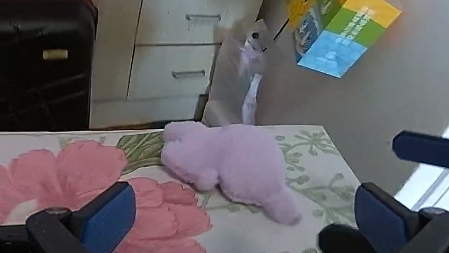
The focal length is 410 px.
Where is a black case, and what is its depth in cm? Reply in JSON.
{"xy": [3, 59], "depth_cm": 64.7}
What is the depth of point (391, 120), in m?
0.72
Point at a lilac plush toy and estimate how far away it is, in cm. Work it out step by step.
Location: (237, 159)
Edges: (164, 131), (284, 180)
Size in pixels = sqrt((284 - 164)^2 + (180 - 131)^2) = 130 px
Physical size: about 10.2 cm
Depth = focal length * physical size / size in pixels = 410 * 10.2 / 130 = 32.2 cm
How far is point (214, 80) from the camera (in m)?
1.23
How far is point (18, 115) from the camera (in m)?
0.73
